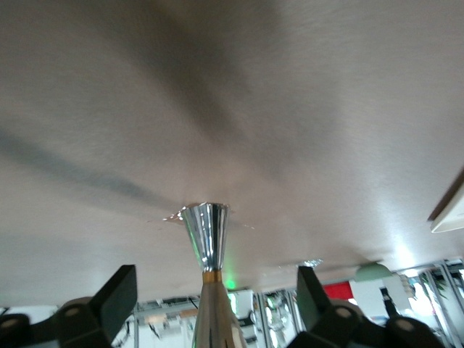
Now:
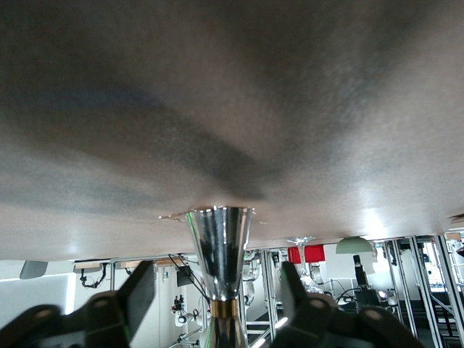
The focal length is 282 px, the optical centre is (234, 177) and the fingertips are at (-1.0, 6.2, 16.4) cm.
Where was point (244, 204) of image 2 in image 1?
[229, 201]
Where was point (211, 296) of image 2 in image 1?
[202, 270]
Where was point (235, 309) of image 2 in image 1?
[220, 277]
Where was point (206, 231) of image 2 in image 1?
[195, 222]
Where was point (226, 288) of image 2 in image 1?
[212, 262]
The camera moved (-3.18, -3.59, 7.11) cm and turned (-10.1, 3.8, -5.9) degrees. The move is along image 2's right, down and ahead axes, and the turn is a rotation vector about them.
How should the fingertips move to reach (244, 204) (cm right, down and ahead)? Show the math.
Match in image 1: (229, 201)
Lens distortion: small
Corrected for the turn = (229, 201) rotated by (10.1, -3.8, 5.9) degrees = (210, 150)
Disparity in y = 150 - 204 = -54 px
Pixels from centre = 150 - 177 = -27 px
Depth = (focal length · move down - pixels from centre · move ahead) / disparity = (282 · (-3.59) - (-27) · 7.11) / (-54) = (-1012.38 - (-191.97)) / (-54) = -820.41 / (-54) = 15.2 cm
Right of the camera = (x - centre x) · depth / focal length = (244 - 234) · 15.2 / 282 = 0.5 cm
Down from the camera = (y - centre y) · depth / focal length = (204 - 177) · 15.2 / 282 = 1.5 cm
From the fingertips = (right, down, depth) - fingertips = (0.5, 1.5, 15.2) - (-1.0, 6.2, 16.4) = (1.5, -4.7, -1.2) cm
If I closed now, would that point be between the fingertips? no
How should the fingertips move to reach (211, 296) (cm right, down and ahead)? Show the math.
Match in image 1: (202, 270)
Lens distortion: small
Corrected for the turn = (202, 270) rotated by (10.1, -3.8, 5.9) degrees = (178, 214)
Disparity in y = 214 - 296 = -82 px
Pixels from centre = 214 - 177 = 37 px
Depth = (focal length · move down - pixels from centre · move ahead) / disparity = (282 · (-3.59) - 37 · 7.11) / (-82) = (-1012.38 - 263.07) / (-82) = -1275.45 / (-82) = 15.6 cm
Right of the camera = (x - centre x) · depth / focal length = (211 - 234) · 15.6 / 282 = -1.3 cm
Down from the camera = (y - centre y) · depth / focal length = (296 - 177) · 15.6 / 282 = 6.6 cm
From the fingertips = (right, down, depth) - fingertips = (-1.3, 6.6, 15.6) - (-1.0, 6.2, 16.4) = (-0.3, 0.4, -0.8) cm
If I closed now, would that point be between the fingertips? yes
